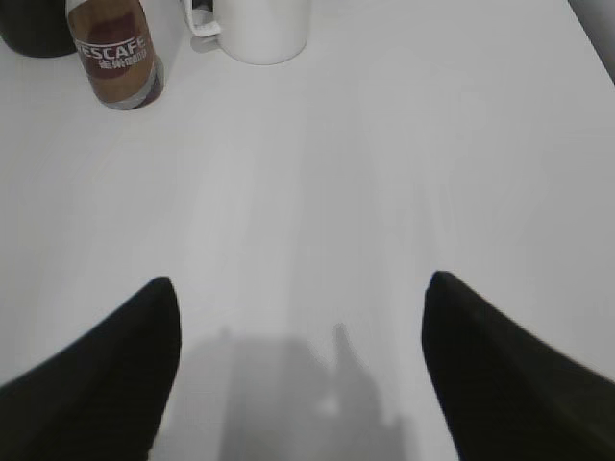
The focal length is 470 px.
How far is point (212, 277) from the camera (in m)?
0.29
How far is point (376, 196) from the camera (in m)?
0.34
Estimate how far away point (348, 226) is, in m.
0.32
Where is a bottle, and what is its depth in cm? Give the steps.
Position in the image: (110, 29)
Endpoints: (82, 60), (150, 37)
Size in pixels = √((150 − 82)² + (60 − 37)²) = 72 px
True size ≈ 5.0 cm
Depth = focal length × true size ÷ size in pixels = 470 × 5.0 ÷ 72 = 32.6 cm
